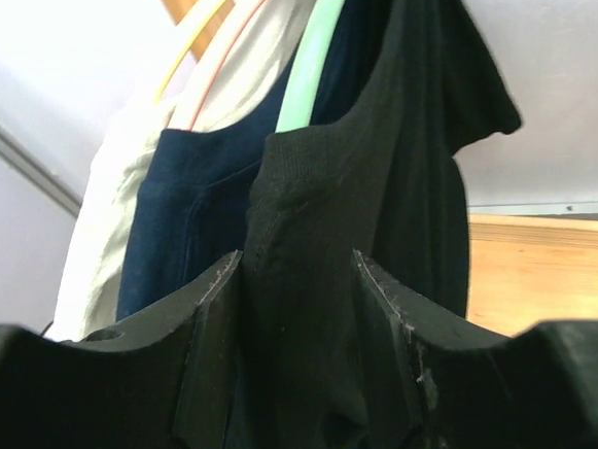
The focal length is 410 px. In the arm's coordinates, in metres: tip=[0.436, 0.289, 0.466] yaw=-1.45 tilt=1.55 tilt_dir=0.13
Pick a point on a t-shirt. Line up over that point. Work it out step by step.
T-shirt: at (371, 182)
Spot straight below the gripper: (296, 261)
Error right in the picture ≈ 0.031 m
Error up in the picture ≈ 0.032 m
Picture right, in the arm's axes = (cos(yaw), sin(yaw)) = (cos(-1.45), sin(-1.45)) = (0.121, -0.993)
Picture up, in the arm's axes = (-sin(yaw), cos(yaw)) = (0.993, 0.121)
Move = error right × picture right + error up × picture up = 0.031 × (0.121, -0.993) + 0.032 × (0.993, 0.121) = (0.036, -0.027) m
New position = tip + move = (0.436, 0.289) + (0.036, -0.027) = (0.472, 0.262) m
Distance to move = √(0.036² + (-0.027)²) = 0.045 m
Lined up already (within 0.02 m)? 0.045 ≥ 0.02, so no
